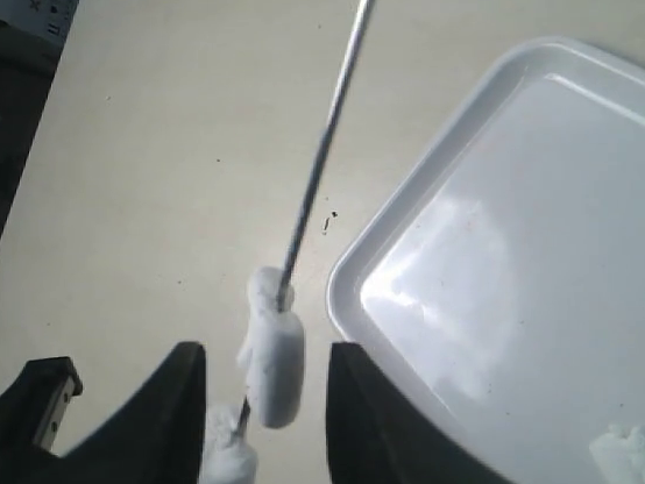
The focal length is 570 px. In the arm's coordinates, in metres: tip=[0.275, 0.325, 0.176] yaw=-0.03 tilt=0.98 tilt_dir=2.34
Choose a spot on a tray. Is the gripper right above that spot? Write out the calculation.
Tray: at (490, 289)
Spot straight below the gripper: (582, 390)
Error right in the picture ≈ -0.036 m
Error up in the picture ≈ 0.047 m
Picture right, in the arm's axes = (cos(yaw), sin(yaw)) = (cos(-0.03), sin(-0.03)) = (1.000, -0.030)
Picture up, in the arm's axes = (-sin(yaw), cos(yaw)) = (0.030, 1.000)
Move = error right × picture right + error up × picture up = -0.036 × (1.000, -0.030) + 0.047 × (0.030, 1.000) = (-0.035, 0.048) m
Target = tip + move = (0.275, 0.325) + (-0.035, 0.048) = (0.240, 0.373) m
Length of the move = √((-0.035)² + 0.048²) = 0.059 m
Lined up (within 0.02 m)? 0.059 ≥ 0.02, so no
